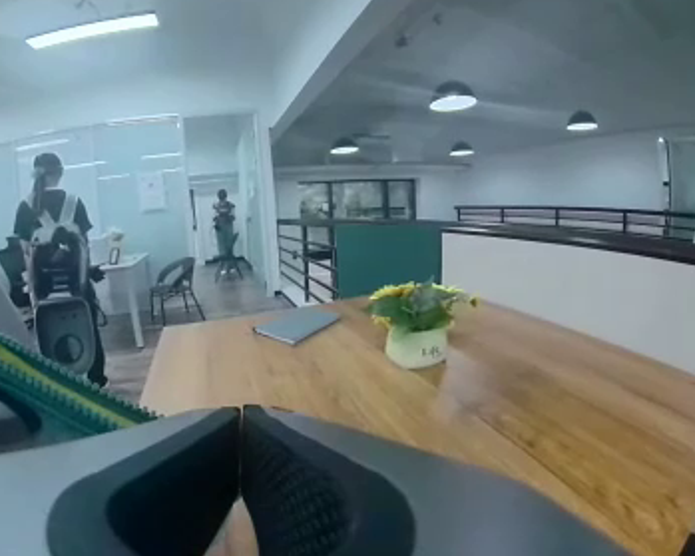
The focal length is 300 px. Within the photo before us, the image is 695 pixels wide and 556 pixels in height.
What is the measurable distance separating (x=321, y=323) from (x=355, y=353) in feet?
0.64

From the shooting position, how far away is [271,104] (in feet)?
10.98

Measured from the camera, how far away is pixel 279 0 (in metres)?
2.19

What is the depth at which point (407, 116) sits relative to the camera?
5.38 meters

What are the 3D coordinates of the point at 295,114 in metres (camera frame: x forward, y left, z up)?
(3.192, 0.505, 1.884)

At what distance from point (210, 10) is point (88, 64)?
1.56 metres

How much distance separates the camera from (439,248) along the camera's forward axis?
1.20 meters

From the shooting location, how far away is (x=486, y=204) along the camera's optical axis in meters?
5.95

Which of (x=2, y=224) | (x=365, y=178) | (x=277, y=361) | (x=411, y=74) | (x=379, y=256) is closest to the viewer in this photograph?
(x=277, y=361)

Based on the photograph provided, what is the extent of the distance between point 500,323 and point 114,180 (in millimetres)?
3650

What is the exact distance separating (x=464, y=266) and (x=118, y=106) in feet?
12.29

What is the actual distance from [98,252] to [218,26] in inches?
103.83

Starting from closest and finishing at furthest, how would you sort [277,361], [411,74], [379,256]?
[277,361]
[379,256]
[411,74]

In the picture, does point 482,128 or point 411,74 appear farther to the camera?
point 482,128

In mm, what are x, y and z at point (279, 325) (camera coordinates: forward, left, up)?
(846, 187, -139)

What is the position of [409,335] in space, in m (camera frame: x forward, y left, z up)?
(0.605, -0.120, -0.110)

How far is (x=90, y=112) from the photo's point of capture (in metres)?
2.28

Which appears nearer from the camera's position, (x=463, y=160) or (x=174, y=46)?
(x=174, y=46)

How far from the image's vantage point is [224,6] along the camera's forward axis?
2.07 metres

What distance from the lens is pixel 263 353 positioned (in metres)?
0.69

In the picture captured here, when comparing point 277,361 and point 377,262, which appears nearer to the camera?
point 277,361

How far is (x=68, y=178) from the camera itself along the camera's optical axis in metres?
2.27

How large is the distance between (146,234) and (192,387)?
10.279 ft
